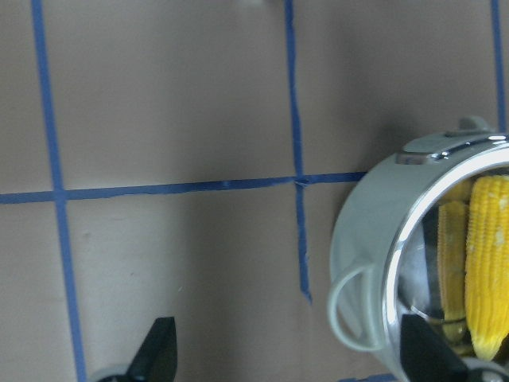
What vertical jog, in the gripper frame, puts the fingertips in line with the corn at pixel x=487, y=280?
4.5 centimeters down

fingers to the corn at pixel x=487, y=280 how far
27.4 centimeters

